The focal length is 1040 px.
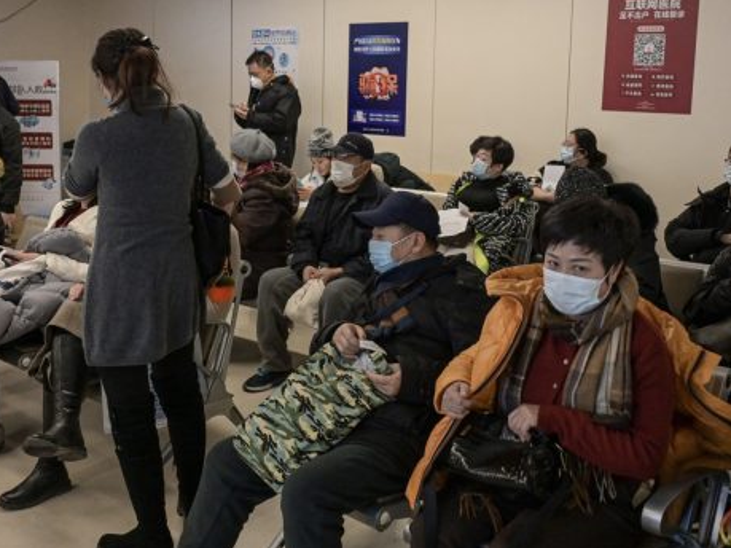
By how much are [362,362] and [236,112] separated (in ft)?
18.3

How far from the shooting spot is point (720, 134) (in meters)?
6.45

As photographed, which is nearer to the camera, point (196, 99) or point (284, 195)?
point (284, 195)

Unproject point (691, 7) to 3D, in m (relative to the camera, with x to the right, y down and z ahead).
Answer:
(1.99, -1.63, 6.48)

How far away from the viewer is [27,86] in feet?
26.5

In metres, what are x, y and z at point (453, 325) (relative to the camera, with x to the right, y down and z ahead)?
(0.23, 0.14, 2.71)

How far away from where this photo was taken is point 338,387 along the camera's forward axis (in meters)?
2.64

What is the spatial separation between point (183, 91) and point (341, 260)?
18.8ft

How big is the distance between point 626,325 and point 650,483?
0.39 metres

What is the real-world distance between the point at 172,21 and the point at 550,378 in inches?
331

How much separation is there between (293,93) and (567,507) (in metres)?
6.06

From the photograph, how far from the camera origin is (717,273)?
363 centimetres

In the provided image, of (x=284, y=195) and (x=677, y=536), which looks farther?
(x=284, y=195)

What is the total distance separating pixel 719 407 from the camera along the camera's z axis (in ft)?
7.74

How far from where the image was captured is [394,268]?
9.26 ft

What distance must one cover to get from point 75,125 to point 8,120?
5.27 m

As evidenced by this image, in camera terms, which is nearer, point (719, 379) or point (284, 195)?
point (719, 379)

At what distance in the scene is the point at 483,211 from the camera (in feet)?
19.2

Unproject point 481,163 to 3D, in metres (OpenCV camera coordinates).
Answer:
(0.65, -0.62, 5.86)

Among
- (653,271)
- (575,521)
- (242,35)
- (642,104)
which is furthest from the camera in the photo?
(242,35)

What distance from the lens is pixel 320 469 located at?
98.8 inches

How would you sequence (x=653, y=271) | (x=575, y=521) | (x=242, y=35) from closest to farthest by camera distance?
(x=575, y=521)
(x=653, y=271)
(x=242, y=35)

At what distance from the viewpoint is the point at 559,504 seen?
2268 mm
